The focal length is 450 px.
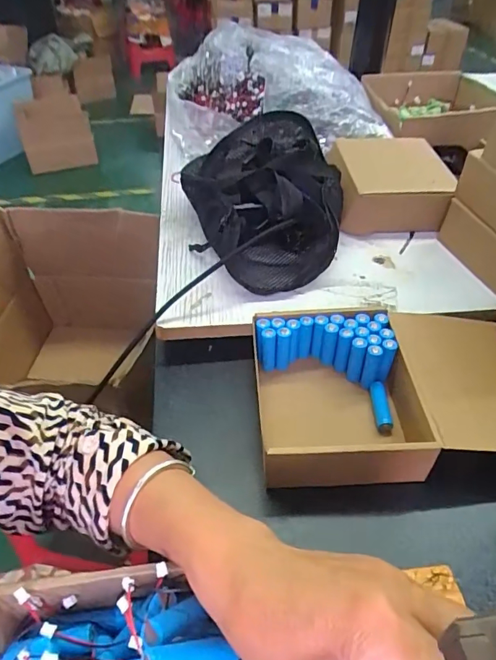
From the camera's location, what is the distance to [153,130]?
2.592m

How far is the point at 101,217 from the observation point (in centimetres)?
70.0

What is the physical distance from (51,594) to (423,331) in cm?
37.4

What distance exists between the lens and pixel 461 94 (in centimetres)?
91.0

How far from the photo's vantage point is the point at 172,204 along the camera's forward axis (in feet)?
2.071

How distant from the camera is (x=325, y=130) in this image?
742mm

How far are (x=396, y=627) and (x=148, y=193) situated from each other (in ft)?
7.592

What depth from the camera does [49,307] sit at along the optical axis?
843 mm

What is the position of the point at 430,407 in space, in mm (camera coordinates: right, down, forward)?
(146, 62, 358)

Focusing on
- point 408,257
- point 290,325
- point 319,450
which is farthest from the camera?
point 408,257

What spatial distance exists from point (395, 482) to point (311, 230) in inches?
11.18

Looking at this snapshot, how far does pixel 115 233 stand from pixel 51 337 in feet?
0.910

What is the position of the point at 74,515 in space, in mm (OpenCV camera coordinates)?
(-115, 124, 300)

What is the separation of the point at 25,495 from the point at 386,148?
2.134 feet

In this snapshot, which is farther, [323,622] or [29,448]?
[29,448]

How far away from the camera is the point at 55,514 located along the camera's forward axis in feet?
1.033

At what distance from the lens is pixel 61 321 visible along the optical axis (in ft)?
2.814

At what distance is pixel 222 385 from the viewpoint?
443 mm

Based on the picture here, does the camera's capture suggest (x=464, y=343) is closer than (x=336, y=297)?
Yes

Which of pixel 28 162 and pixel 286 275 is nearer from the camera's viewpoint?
pixel 286 275

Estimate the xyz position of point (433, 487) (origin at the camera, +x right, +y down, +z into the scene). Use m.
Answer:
(0.150, 0.128, 0.359)

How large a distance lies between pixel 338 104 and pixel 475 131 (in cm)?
22.0

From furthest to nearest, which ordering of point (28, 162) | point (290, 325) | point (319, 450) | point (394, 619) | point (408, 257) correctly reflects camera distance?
point (28, 162)
point (408, 257)
point (290, 325)
point (319, 450)
point (394, 619)
